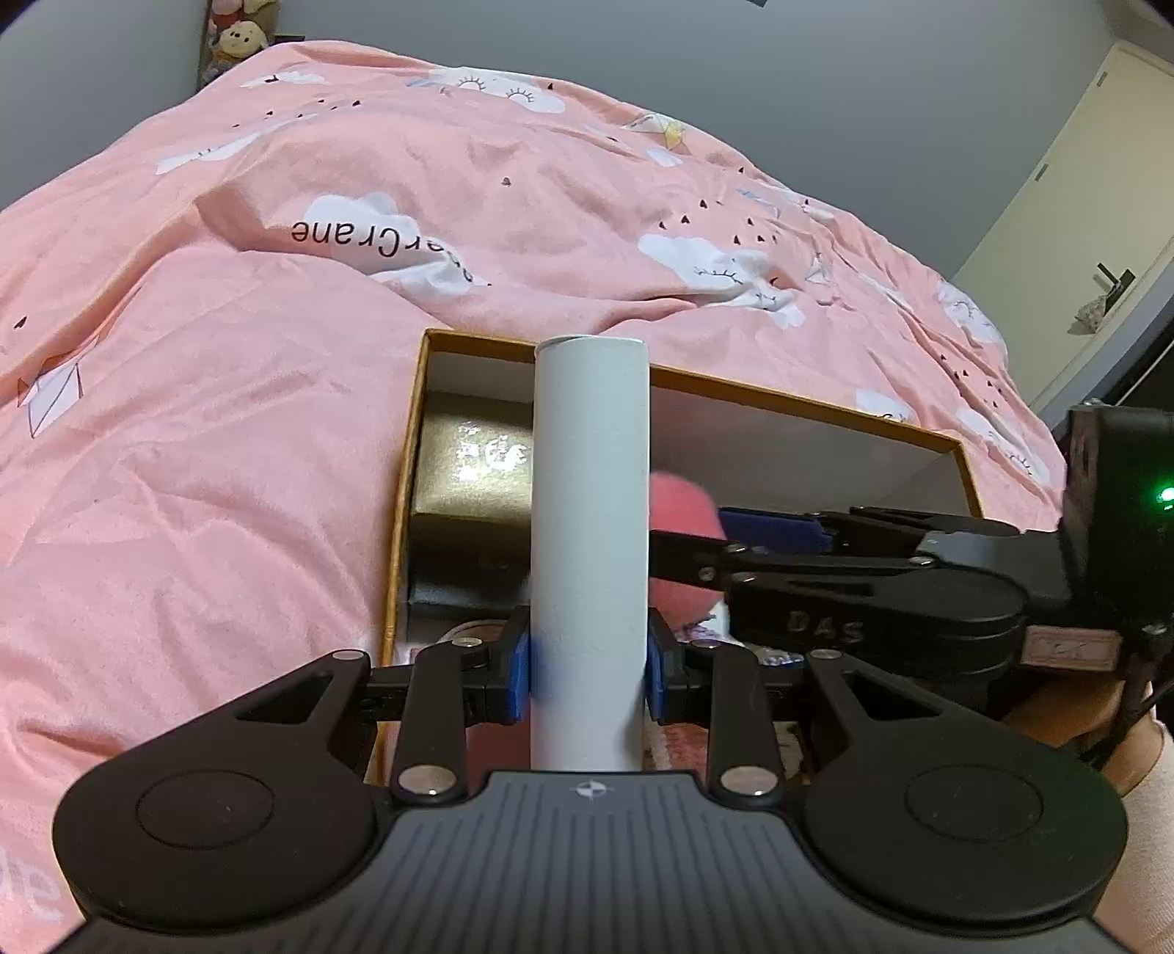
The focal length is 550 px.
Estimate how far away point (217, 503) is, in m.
0.181
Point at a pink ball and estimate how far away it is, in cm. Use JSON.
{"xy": [682, 500], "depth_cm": 24.9}
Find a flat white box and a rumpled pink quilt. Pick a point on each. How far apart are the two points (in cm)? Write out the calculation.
Flat white box: pixel (591, 514), depth ≈ 11.5 cm
Rumpled pink quilt: pixel (219, 410), depth ≈ 21.3 cm
Difference across the image ≈ 18.0 cm
Depth difference = 21.3 − 11.5 = 9.8 cm
Total distance = √(difference across the image² + depth difference²) = √(18.0² + 9.8²) = 20.5 cm
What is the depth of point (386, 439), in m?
0.234
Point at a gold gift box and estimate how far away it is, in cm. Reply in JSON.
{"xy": [469, 470], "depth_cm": 21.6}
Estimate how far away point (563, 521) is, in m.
0.116
